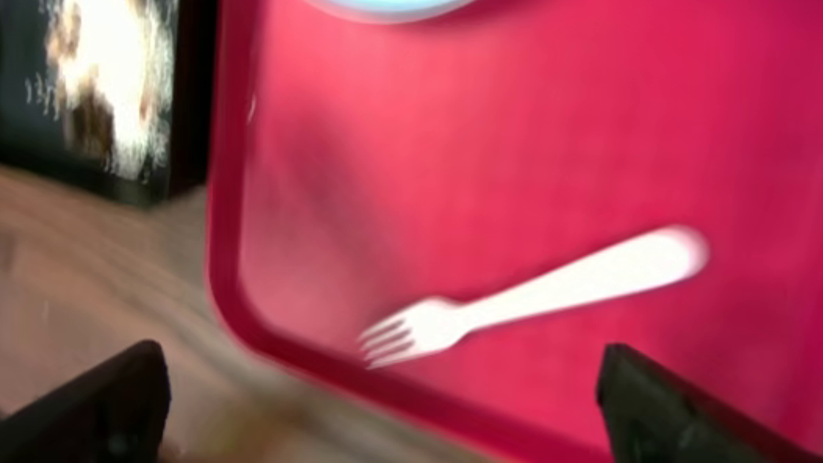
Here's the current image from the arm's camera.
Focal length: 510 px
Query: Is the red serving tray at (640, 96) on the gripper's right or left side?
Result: Right.
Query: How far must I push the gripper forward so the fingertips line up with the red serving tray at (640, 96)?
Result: 0.135 m.
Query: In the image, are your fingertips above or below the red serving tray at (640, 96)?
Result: Below.
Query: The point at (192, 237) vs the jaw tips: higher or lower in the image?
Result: Higher.
